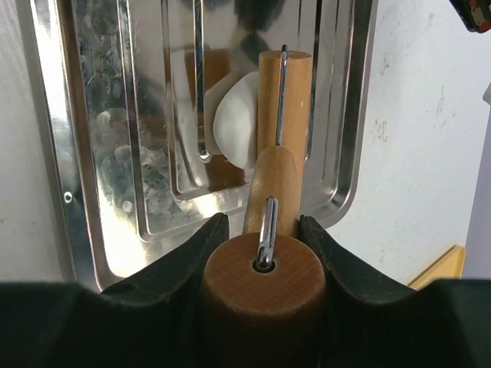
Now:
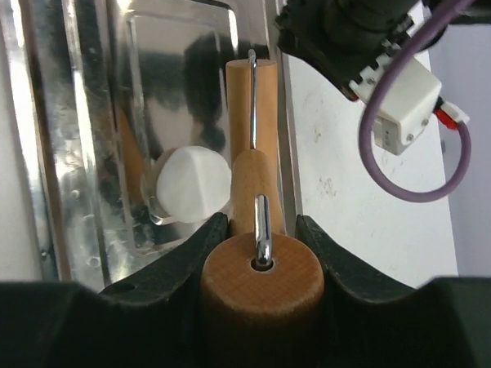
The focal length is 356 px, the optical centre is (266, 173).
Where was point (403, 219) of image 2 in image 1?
[438, 177]
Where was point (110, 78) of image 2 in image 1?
out of view
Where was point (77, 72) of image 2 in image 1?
out of view
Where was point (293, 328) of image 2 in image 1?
on the gripper
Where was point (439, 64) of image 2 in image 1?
out of view
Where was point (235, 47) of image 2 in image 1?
out of view
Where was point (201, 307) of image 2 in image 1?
on the gripper
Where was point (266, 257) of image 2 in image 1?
moved
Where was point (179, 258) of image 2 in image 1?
on the gripper
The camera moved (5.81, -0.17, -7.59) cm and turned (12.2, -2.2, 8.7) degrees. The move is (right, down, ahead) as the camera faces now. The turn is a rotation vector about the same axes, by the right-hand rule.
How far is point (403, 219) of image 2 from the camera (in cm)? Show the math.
In image 1: (438, 177)
Lens distortion: small
With the camera's turn undone = (438, 177) rotated by (-12.2, 2.2, -8.7) degrees = (463, 226)
Parallax in x = 463 - 403 = 60 px
Pixels from centre = 463 - 266 = 197 px
Depth = (focal length * move right - pixels from centre * move ahead) / parallax = (356 * 5.81 - 197 * (-7.59)) / 60 = (2068.36 - (-1495.23)) / 60 = 3563.59 / 60 = 59.4 cm
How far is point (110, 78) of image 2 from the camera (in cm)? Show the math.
In image 1: out of view, so can't triangulate
Depth by eye: about 27.7 cm
